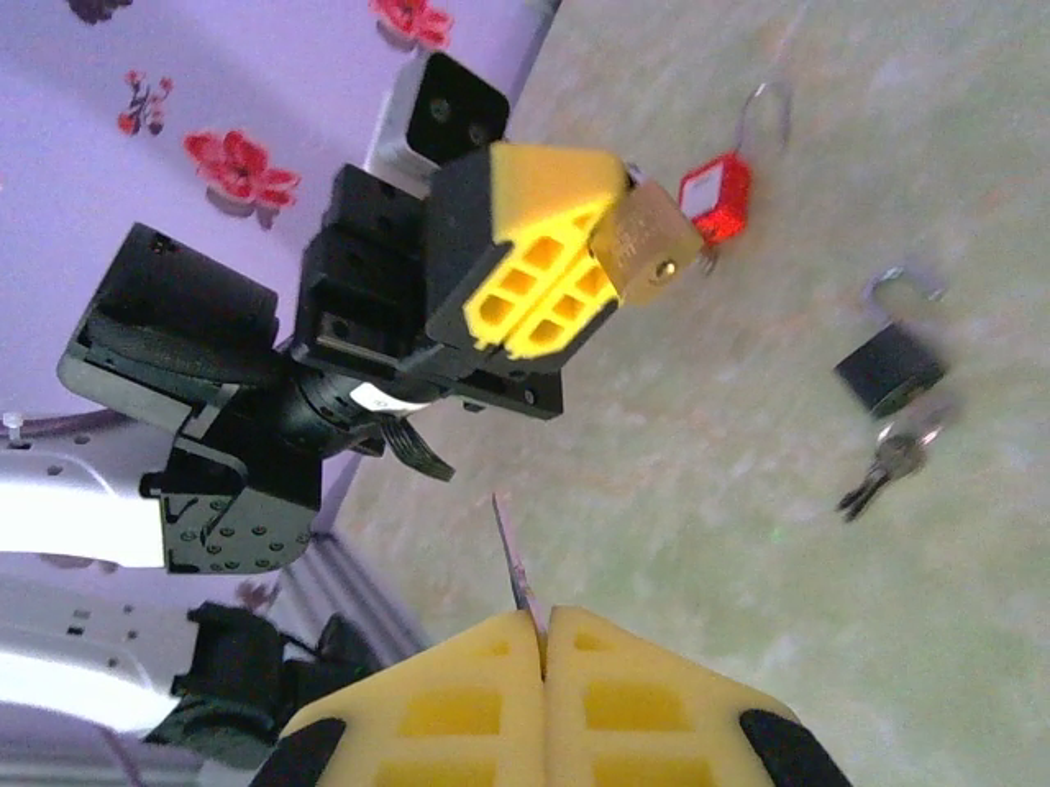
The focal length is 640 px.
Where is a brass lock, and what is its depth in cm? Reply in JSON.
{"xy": [653, 253], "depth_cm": 15.6}
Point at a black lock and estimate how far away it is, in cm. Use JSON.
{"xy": [883, 364], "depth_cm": 25.0}
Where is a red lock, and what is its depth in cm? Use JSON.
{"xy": [716, 191], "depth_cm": 36.1}
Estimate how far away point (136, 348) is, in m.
0.226
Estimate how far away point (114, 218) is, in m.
0.631
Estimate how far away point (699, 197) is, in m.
0.370
